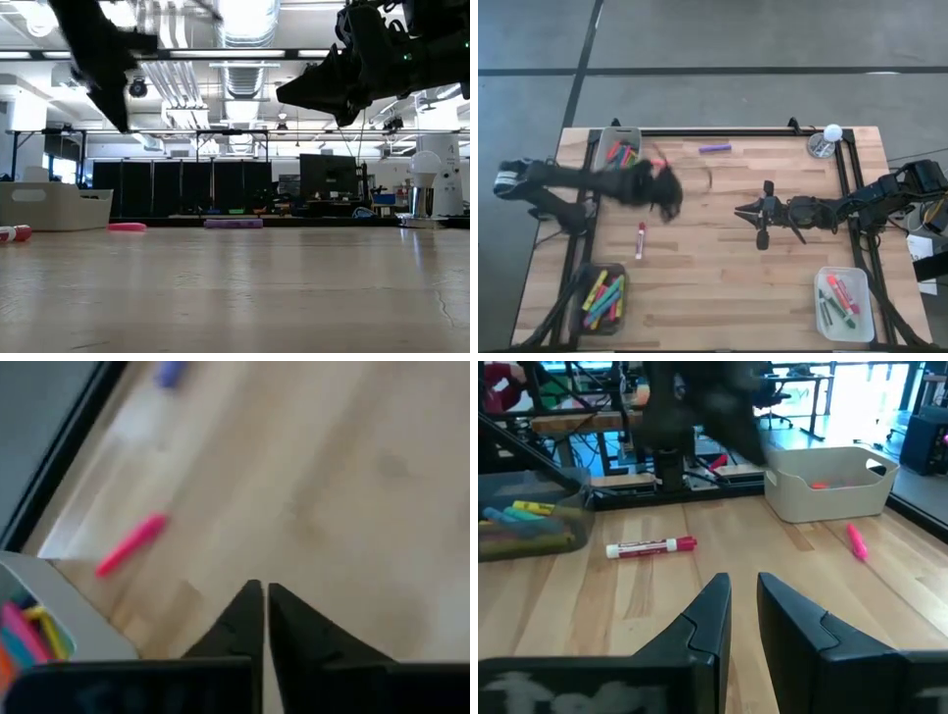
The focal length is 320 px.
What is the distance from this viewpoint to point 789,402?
13.951ft

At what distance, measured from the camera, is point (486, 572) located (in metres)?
0.42

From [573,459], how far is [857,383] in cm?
415.7

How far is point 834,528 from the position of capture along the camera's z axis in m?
0.49

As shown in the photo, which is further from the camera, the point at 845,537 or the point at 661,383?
the point at 845,537

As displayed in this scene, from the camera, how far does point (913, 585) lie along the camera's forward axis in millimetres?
363

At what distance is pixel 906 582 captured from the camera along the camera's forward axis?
0.37 meters

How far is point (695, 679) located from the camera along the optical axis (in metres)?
0.04

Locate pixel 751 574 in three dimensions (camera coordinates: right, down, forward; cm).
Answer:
(4.8, 4.5, 39.5)

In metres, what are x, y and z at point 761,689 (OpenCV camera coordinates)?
(0.040, 0.124, 0.260)

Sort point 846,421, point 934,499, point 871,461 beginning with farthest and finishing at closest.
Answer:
point 846,421
point 934,499
point 871,461

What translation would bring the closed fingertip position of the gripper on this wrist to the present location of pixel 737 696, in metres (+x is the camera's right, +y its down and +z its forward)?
(0.008, 0.110, 0.146)

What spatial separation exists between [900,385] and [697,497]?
4.84 metres

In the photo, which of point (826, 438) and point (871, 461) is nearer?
point (871, 461)

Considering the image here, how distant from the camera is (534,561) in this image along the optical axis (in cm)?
43.5

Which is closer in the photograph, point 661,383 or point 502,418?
point 661,383

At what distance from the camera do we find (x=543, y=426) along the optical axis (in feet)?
4.62

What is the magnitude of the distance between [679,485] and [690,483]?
31 millimetres

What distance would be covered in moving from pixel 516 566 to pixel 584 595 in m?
0.13

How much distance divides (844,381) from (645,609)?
15.889 feet

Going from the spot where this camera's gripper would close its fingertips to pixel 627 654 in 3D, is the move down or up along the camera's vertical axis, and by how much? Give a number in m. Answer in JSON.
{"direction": "down", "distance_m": 0.090}

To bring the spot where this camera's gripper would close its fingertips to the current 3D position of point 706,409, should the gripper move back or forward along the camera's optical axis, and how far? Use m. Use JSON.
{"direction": "forward", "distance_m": 0.159}

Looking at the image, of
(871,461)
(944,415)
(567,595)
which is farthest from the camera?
(944,415)

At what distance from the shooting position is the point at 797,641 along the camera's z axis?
7.0cm

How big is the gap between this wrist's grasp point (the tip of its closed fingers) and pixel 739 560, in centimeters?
31.3

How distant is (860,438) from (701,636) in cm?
437.7

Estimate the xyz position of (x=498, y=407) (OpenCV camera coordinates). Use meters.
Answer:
(-1.027, -0.620, 1.524)
